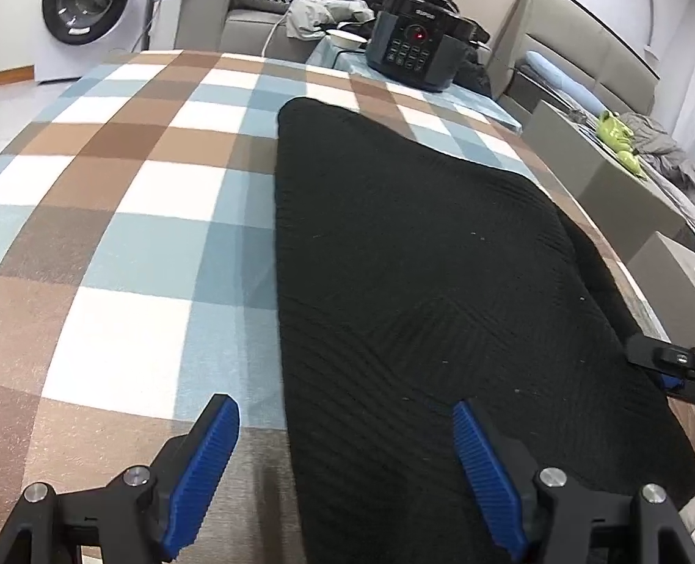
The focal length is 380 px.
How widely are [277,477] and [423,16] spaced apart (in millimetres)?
1062

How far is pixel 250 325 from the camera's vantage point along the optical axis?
197mm

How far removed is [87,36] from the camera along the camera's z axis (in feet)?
4.123

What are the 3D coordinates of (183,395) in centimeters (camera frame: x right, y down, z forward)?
(-7.6, 5.2, 15.8)

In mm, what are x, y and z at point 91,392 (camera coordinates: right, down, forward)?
(-120, 50, 141)

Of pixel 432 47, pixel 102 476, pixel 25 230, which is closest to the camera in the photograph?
pixel 102 476

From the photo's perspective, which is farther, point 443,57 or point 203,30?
point 203,30

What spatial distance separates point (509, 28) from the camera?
7.683ft

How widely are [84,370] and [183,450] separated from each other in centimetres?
10.6

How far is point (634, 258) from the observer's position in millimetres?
484

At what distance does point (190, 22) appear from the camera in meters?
1.233

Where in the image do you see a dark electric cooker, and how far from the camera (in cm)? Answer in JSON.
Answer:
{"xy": [416, 47], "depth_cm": 86.0}

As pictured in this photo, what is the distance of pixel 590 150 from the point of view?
0.733 m

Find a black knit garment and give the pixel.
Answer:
[416, 298]

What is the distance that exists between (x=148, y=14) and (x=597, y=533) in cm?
217.1

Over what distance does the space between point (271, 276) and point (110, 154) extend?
0.633 ft

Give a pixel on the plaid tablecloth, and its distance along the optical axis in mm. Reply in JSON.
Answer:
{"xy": [111, 237], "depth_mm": 206}

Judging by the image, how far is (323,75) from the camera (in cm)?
52.8

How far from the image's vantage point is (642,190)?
28.86 inches

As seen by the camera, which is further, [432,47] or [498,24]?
[498,24]
